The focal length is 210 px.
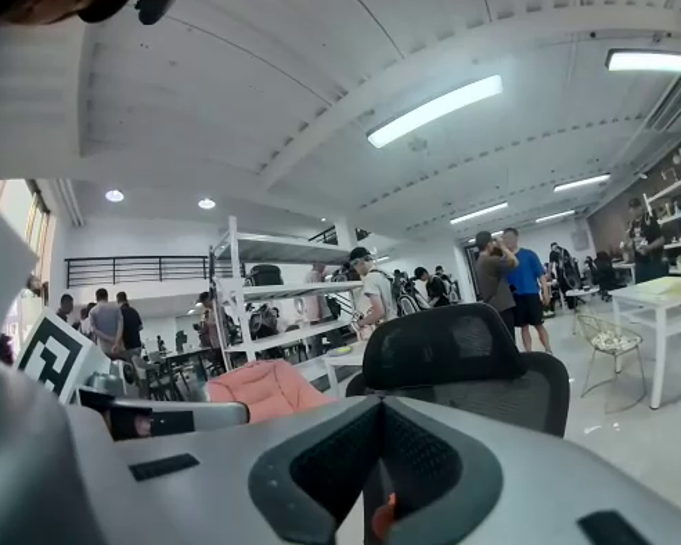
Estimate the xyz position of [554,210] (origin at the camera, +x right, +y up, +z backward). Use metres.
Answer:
(5.131, 1.715, -3.461)

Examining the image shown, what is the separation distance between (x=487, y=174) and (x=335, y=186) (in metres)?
2.54

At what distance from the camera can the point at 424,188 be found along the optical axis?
3252mm

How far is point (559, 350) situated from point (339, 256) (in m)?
3.21

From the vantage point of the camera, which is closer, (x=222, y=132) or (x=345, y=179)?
(x=222, y=132)

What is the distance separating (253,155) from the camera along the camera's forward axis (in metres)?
2.17

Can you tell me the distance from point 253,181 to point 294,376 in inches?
91.35

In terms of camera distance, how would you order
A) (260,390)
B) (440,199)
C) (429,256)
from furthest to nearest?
(429,256) → (440,199) → (260,390)

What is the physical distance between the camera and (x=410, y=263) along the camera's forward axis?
16.705ft

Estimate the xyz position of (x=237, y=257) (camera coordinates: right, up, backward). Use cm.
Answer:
(-77.9, 11.7, -154.8)

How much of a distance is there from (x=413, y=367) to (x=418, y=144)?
80.41 inches

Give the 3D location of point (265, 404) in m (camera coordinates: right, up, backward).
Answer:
(-0.547, -0.882, -1.256)

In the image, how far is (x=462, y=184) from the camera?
319.7 centimetres

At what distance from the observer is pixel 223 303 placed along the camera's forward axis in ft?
6.00

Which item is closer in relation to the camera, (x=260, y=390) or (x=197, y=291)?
(x=260, y=390)

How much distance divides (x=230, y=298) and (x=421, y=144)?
2.17m

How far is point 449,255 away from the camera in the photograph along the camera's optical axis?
4.45 meters

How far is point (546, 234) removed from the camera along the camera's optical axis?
12.598ft

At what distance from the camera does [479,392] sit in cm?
33.9

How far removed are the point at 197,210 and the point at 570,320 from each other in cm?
846.6

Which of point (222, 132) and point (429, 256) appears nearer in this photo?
point (222, 132)

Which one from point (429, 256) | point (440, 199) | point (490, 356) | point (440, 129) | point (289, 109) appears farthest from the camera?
point (429, 256)

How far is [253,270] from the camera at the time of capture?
6.181 ft
